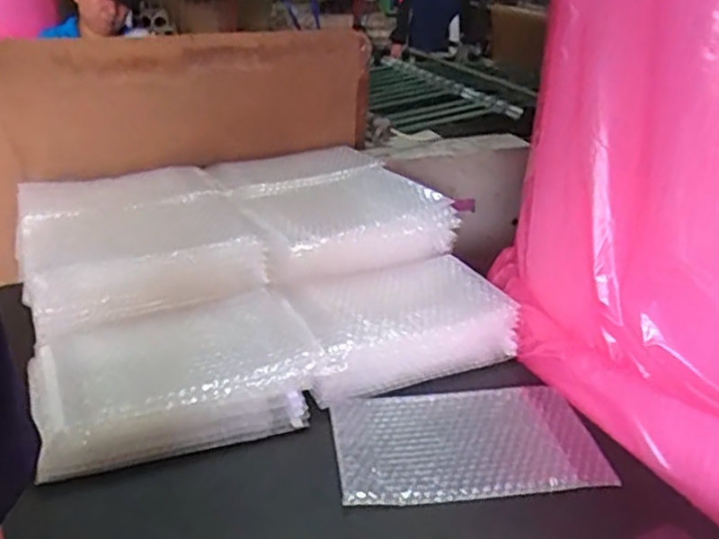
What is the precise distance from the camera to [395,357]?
0.896 meters

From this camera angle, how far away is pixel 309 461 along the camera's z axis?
0.789 metres

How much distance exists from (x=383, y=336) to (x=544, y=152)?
0.296 metres

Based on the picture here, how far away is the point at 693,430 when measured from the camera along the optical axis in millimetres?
756

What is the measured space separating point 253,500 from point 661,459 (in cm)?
45.6

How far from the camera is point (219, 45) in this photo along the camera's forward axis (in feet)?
3.960

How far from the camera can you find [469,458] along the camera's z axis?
792 millimetres

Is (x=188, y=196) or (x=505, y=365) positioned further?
(x=188, y=196)

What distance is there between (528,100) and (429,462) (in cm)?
111.4

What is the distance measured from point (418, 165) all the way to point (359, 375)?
2.311 ft

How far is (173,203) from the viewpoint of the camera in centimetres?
109.4

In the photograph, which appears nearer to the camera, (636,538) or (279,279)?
(636,538)

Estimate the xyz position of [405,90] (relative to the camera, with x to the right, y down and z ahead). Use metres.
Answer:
(0.135, -0.523, 2.046)

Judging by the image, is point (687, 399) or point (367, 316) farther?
point (367, 316)

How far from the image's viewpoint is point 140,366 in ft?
2.642

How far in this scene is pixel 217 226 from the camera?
40.78 inches

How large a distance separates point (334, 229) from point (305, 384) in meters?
0.262

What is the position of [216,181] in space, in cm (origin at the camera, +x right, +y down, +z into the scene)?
(-23.8, -14.7, 116.2)

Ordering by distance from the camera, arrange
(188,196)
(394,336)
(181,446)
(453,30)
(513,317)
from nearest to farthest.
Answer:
(181,446), (394,336), (513,317), (188,196), (453,30)

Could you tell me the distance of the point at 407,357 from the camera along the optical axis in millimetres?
907

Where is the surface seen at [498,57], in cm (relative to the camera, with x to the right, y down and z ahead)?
(42.5, -65.1, 214.8)

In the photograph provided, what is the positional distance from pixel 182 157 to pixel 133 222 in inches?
10.91

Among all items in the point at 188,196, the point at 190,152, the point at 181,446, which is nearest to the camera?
the point at 181,446
